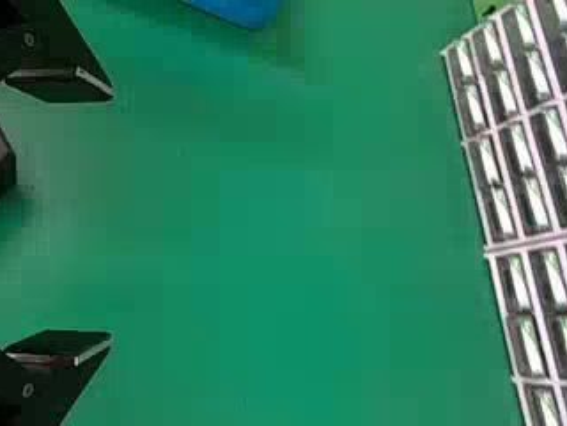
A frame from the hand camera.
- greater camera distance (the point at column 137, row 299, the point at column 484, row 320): The point at column 484, row 320
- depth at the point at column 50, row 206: 10.2 in
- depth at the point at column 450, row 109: 23.2 in
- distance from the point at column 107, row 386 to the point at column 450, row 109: 22.7 in
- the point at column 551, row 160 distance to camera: 18.5 in
